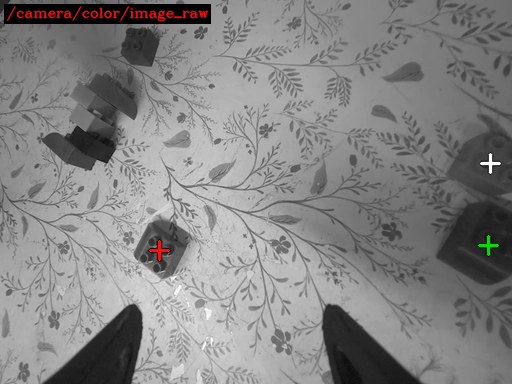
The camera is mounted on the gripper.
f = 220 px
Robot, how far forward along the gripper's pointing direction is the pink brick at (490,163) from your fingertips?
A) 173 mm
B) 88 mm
B
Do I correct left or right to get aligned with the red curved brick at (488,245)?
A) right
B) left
A
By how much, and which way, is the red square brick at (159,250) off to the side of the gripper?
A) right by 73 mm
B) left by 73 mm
B
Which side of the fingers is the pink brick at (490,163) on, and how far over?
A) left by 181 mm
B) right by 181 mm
B
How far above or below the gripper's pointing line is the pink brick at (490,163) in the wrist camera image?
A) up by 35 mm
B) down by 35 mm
A
